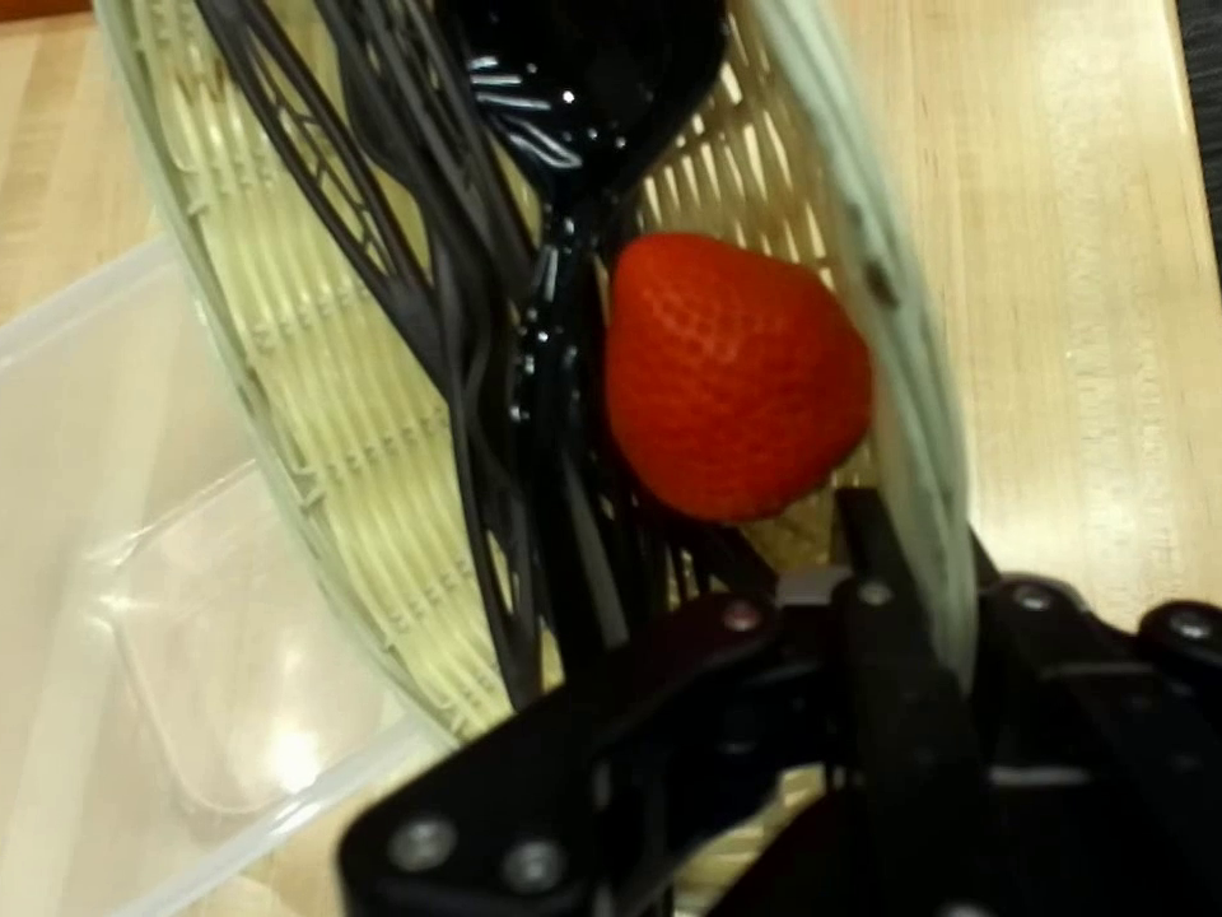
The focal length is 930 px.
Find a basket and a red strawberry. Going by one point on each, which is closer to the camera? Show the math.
Basket: at (259, 275), depth ≈ 20.8 cm
Red strawberry: at (736, 377), depth ≈ 15.2 cm
Comparison: 15.2 < 20.8
Closer: red strawberry
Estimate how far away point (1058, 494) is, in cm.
31.2
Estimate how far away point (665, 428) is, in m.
0.16
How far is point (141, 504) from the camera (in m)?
0.36
